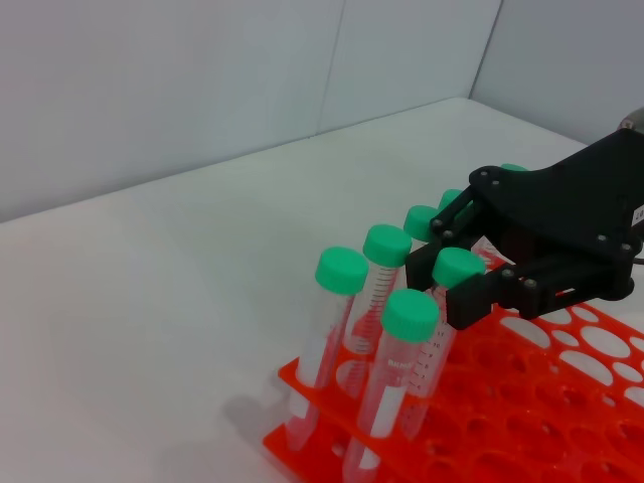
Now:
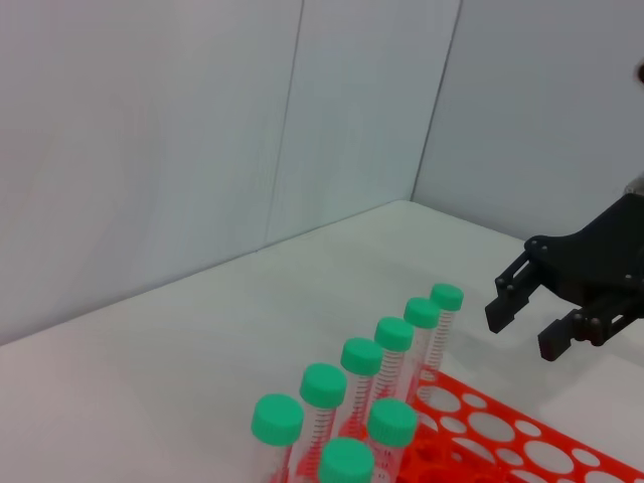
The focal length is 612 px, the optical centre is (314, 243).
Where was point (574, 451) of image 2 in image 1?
[631, 341]
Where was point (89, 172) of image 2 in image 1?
[144, 35]
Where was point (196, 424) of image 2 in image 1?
[250, 291]
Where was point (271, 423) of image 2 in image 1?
[336, 270]
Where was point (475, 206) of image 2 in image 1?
[537, 107]
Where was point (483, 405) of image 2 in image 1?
hidden
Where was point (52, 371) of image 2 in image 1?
[110, 234]
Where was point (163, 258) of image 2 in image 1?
[216, 136]
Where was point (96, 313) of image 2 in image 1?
[150, 185]
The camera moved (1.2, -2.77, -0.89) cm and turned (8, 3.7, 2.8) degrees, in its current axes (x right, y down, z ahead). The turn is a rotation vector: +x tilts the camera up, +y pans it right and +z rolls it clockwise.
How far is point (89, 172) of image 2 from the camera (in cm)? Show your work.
In image 1: (144, 35)
Lens distortion: small
With the camera's turn undone = (144, 35) rotated by (-8, -3.7, -2.8) degrees = (100, 133)
Parallax in y = 133 - 172 = -39 px
Pixels from centre = 133 - 243 = -110 px
Depth = (focal length × move down - pixels from centre × move ahead) / parallax = (612 × (-2.77) - (-110) × (-0.89)) / (-39) = (-1695.24 - 97.9) / (-39) = -1793.14 / (-39) = 46.0 cm
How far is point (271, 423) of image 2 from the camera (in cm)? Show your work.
In image 1: (336, 270)
Lens distortion: small
With the camera's turn undone = (336, 270) rotated by (-8, -3.7, -2.8) degrees = (300, 357)
Parallax in y = 357 - 423 = -66 px
Pixels from centre = 357 - 243 = 114 px
Depth = (focal length × move down - pixels from centre × move ahead) / parallax = (612 × (-2.77) - 114 × (-0.89)) / (-66) = (-1695.24 - (-101.46)) / (-66) = -1593.78 / (-66) = 24.1 cm
